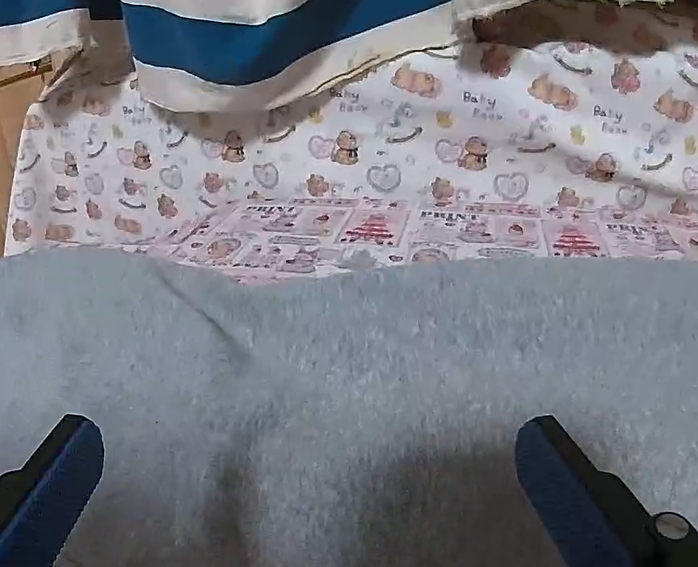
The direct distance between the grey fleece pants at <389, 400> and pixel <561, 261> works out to 0.145 metres.
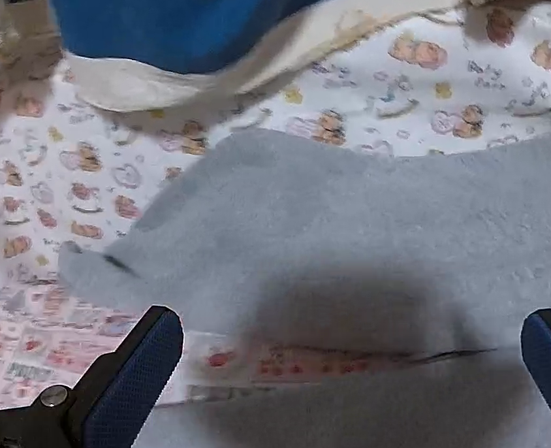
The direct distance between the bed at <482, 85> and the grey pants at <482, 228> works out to 0.136 metres.
